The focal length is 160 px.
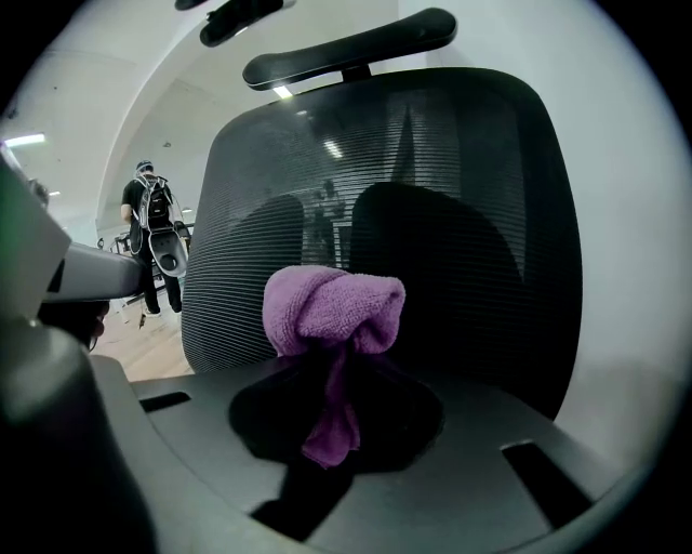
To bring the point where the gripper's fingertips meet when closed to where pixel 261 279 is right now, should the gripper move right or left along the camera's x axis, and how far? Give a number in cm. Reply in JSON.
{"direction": "left", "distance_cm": 7.0}

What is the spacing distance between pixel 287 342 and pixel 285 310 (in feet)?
0.054

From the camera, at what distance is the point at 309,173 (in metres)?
0.142

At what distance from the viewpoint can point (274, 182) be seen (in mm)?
155

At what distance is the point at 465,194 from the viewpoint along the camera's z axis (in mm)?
96

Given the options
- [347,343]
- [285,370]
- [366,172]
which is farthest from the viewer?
[366,172]

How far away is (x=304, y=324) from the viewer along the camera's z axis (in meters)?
0.078

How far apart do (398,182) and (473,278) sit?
89 millimetres

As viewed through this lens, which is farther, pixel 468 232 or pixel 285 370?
pixel 468 232

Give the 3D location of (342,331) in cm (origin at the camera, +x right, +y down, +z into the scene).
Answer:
(0.1, 2.8, 7.4)

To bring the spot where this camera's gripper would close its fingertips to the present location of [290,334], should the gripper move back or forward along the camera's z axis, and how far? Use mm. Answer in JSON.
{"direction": "back", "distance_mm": 30}

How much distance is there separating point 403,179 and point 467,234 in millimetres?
63

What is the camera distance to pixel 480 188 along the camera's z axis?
92 mm

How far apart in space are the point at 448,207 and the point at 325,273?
0.098m

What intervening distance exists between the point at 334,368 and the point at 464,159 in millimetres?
180

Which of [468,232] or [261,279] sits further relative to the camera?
[261,279]

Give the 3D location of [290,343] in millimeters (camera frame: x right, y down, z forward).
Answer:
(-25, 36, 77)

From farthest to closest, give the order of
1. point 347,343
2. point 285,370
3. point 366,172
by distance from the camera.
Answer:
point 366,172 → point 347,343 → point 285,370

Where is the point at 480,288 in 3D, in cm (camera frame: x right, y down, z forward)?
(9.4, 1.0, 8.9)

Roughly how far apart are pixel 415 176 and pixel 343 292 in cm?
10.6

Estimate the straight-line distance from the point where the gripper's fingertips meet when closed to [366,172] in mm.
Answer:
142

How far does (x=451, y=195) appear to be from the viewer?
10.0cm

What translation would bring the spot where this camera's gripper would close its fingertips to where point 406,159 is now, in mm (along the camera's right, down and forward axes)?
(61, -146, 6)

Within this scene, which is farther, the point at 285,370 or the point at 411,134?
the point at 411,134

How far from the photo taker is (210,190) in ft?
0.649

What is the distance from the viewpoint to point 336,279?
0.087 metres

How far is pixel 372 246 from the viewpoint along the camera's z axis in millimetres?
116
